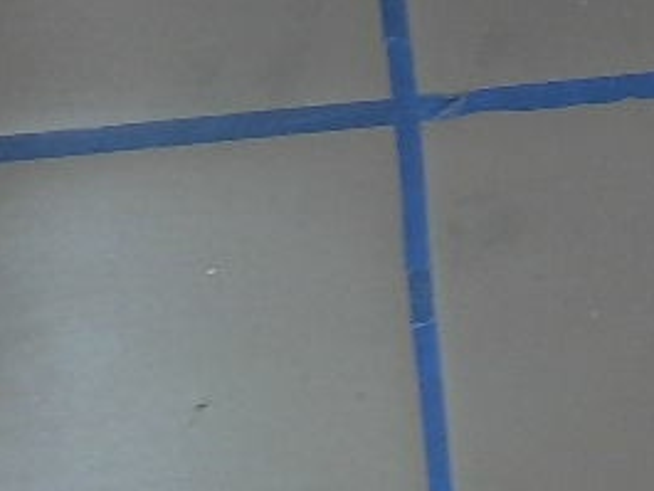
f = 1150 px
lens-to-pixel x=114, y=430 distance: 478 mm
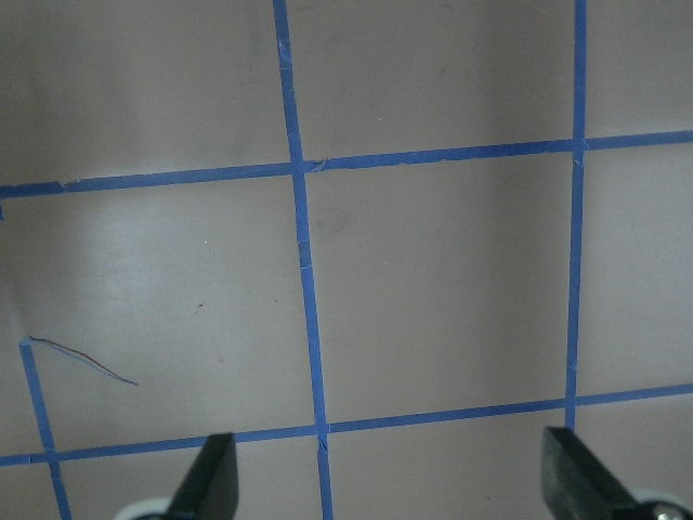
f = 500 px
lens-to-pixel x=403, y=37 distance: 397 mm
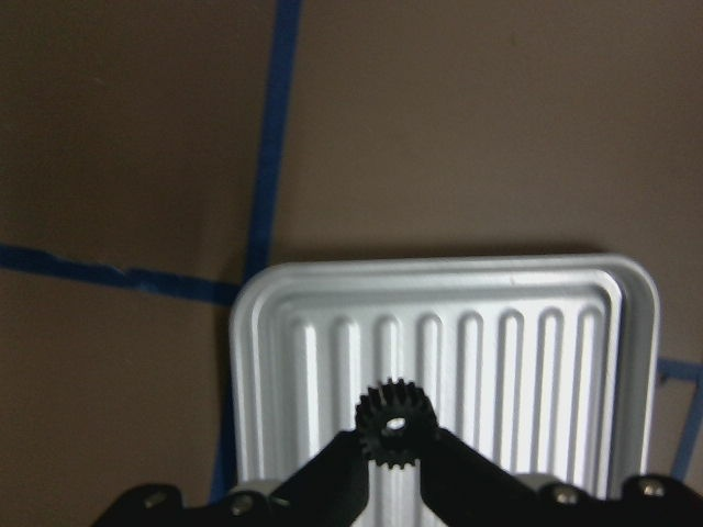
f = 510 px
lens-to-pixel x=656, y=113 distance: 236 mm
